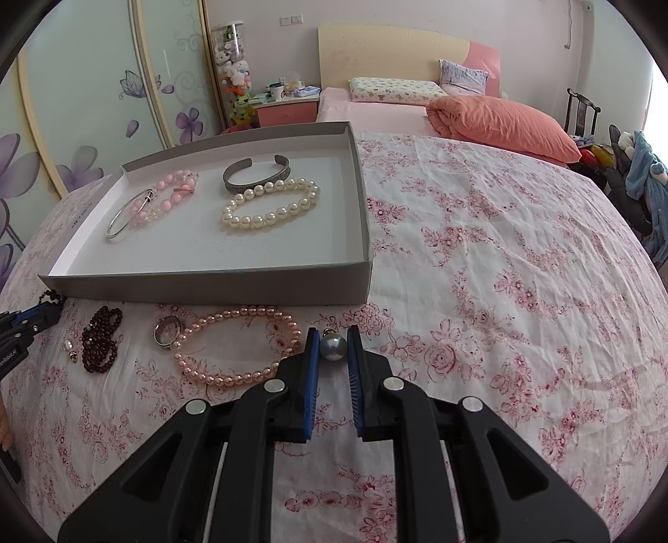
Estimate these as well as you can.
Is a metal cuff visible?
yes

Tell me the distance from the viewpoint to the grey pearl. Roughly is fine.
0.11 meters.

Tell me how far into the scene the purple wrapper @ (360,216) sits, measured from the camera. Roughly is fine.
This image doesn't seem to have a purple wrapper in it.

I need to know if the orange quilt is closer than 1.5 meters to the camera.
yes

